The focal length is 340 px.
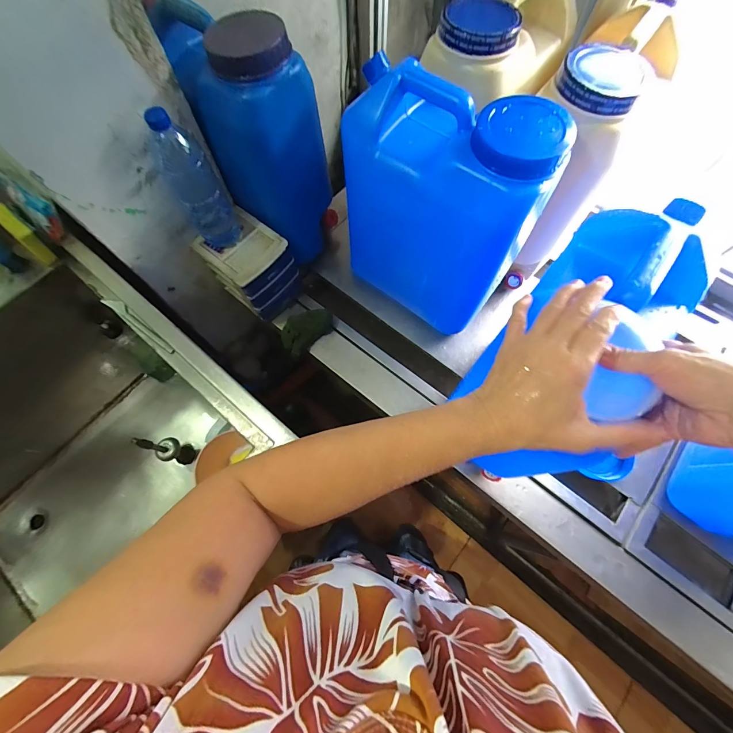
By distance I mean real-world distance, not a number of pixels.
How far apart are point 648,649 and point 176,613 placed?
172.0 cm

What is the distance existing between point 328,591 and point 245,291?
24.18 inches

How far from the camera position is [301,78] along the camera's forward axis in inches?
22.04

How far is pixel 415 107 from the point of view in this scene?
523 mm

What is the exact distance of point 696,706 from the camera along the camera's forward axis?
113.4 centimetres

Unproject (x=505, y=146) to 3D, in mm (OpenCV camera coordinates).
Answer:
(172, -273, 423)

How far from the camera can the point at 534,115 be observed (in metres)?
0.430

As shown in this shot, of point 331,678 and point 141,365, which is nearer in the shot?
point 331,678

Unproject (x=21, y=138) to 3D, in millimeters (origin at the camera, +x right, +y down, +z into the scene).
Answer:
(-432, -285, 428)

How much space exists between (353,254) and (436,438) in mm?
611

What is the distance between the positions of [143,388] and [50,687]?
0.990 m

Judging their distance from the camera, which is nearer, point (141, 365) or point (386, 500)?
point (141, 365)

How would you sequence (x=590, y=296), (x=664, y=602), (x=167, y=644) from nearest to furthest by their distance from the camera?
(x=167, y=644)
(x=590, y=296)
(x=664, y=602)

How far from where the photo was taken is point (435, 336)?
804mm

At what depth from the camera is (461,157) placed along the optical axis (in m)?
0.458

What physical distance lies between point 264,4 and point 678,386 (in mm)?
1062

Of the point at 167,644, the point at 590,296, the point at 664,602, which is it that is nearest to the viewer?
the point at 167,644

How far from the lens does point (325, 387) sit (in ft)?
4.242

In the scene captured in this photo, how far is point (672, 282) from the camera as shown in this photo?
1.276ft

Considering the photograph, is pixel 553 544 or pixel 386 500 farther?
pixel 386 500

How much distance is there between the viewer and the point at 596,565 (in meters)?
0.650

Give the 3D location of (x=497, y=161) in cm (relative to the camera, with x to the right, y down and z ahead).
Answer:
(16.6, -25.9, 43.2)

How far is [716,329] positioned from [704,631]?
62.5 cm
